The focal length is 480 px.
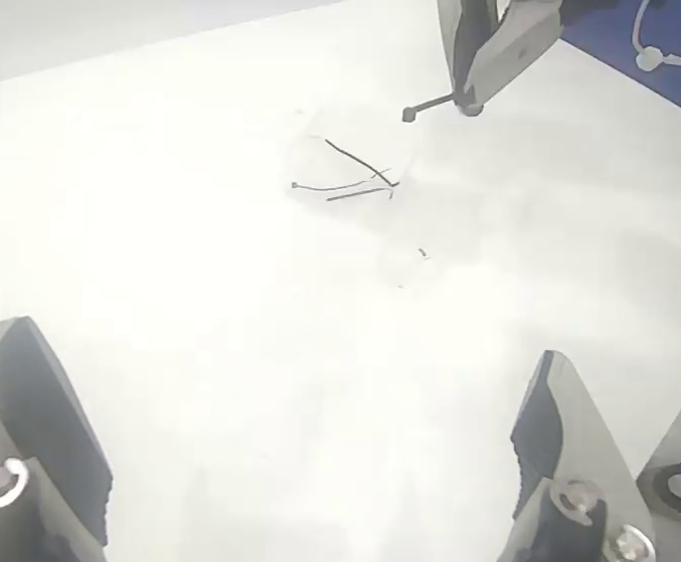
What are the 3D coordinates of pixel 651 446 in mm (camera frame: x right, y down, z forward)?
(207, 110, 318)

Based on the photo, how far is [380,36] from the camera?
64.5 cm

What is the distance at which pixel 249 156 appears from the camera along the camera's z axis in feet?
1.442

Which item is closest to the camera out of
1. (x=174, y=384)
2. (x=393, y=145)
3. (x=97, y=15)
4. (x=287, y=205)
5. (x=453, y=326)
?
(x=174, y=384)

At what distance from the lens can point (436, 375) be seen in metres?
0.321

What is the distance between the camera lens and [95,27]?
1941 millimetres

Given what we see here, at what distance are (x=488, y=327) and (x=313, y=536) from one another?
0.198m

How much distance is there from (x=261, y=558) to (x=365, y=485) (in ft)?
0.228

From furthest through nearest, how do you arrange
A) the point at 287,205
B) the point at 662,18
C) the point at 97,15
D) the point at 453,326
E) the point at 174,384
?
the point at 97,15 > the point at 662,18 > the point at 287,205 > the point at 453,326 > the point at 174,384

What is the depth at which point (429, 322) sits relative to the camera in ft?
1.150

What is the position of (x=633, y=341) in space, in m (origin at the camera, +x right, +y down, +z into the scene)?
(0.226, 0.047, 0.378)

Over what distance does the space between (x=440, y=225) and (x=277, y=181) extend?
0.145 metres

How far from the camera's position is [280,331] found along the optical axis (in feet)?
1.054

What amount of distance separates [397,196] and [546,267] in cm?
13.9

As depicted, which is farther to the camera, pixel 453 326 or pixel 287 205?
pixel 287 205

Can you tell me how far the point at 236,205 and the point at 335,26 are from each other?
0.363m

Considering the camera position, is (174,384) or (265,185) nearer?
(174,384)

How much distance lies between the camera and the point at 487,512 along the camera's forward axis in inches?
10.42

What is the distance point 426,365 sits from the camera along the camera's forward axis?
32.5cm

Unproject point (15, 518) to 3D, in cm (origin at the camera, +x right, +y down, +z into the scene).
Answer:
(-4.8, 3.5, 6.4)

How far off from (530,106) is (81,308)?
0.544 m

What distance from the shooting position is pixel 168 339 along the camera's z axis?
0.301 meters

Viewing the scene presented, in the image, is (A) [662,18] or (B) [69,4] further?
(B) [69,4]
